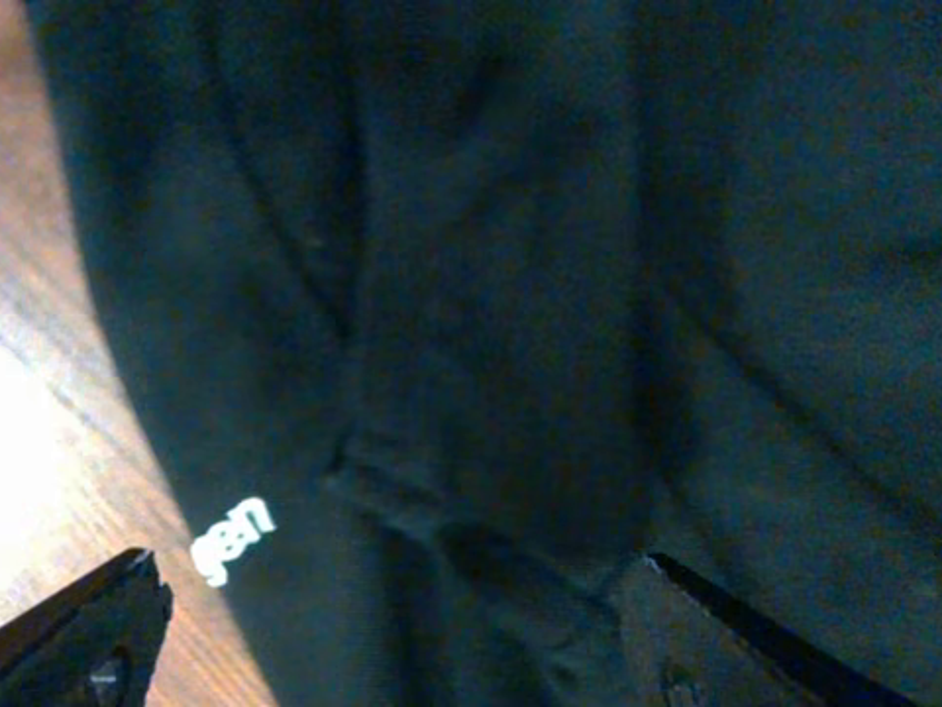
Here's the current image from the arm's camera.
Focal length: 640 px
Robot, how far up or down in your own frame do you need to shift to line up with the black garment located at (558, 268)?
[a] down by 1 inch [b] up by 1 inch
b
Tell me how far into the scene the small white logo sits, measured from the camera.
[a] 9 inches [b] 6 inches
b
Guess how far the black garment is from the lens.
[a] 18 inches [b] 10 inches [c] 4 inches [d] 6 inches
d
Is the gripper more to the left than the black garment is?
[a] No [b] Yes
b
